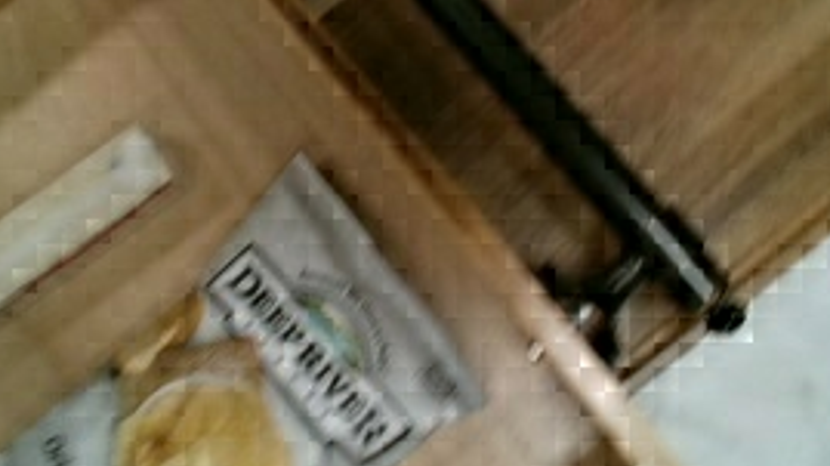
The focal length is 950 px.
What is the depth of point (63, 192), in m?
0.401
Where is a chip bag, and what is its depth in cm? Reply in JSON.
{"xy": [251, 433], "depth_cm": 37.5}
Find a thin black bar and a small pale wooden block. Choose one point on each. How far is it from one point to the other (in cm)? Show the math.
Thin black bar: pixel (529, 91), depth ≈ 37.0 cm
Small pale wooden block: pixel (41, 229), depth ≈ 39.9 cm
Offset in the image plane ≈ 20.8 cm
Depth offset = 39.9 - 37.0 = 2.9 cm
Distance = sqrt(offset in the image plane^2 + depth offset^2) = sqrt(20.8^2 + 2.9^2) = 21.0 cm
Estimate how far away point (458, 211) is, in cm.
34.0
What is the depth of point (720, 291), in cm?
35.2
